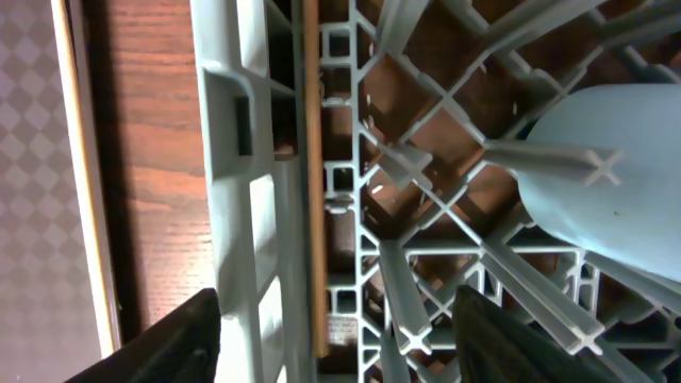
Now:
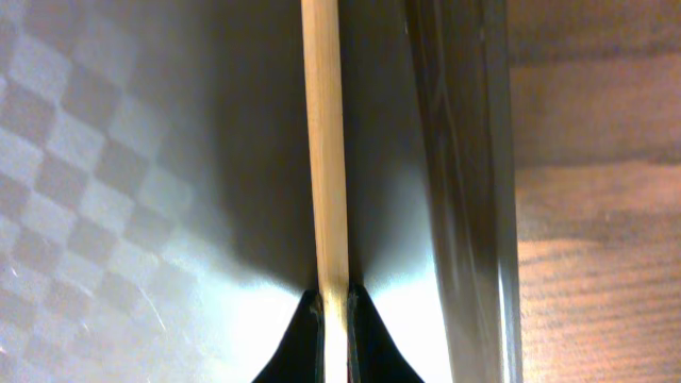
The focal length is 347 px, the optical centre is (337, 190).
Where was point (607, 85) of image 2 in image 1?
[169, 139]
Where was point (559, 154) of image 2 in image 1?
[154, 164]
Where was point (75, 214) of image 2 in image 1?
out of view
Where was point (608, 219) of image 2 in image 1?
[177, 198]
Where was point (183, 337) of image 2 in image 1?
out of view
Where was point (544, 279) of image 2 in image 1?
[153, 224]
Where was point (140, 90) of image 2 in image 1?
out of view
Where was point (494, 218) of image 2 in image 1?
[125, 187]
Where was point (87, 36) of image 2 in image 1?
out of view
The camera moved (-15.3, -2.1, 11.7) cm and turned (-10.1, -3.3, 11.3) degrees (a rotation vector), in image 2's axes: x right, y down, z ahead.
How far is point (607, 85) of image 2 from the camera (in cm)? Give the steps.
Same point in image 1: (169, 139)
Lens distortion: small
Without the rotation = (169, 139) rotated by (10.1, 3.3, -11.3) degrees = (175, 110)
Disparity in x = 175 - 607 = -432 px
Pixels from centre = 175 - 337 = -162 px
Depth = (focal length * move right - pixels from centre * move ahead) / disparity = (347 * (-15.3) - (-162) * 11.7) / (-432) = (-5309.1 - (-1895.4)) / (-432) = -3413.7 / (-432) = 7.9 cm
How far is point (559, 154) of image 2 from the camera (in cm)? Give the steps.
Same point in image 1: (154, 164)
Lens distortion: small
Without the rotation = (154, 164) rotated by (10.1, 3.3, -11.3) degrees = (168, 138)
Disparity in x = 168 - 559 = -391 px
Pixels from centre = 168 - 337 = -169 px
Depth = (focal length * move right - pixels from centre * move ahead) / disparity = (347 * (-15.3) - (-169) * 11.7) / (-391) = (-5309.1 - (-1977.3)) / (-391) = -3331.8 / (-391) = 8.5 cm
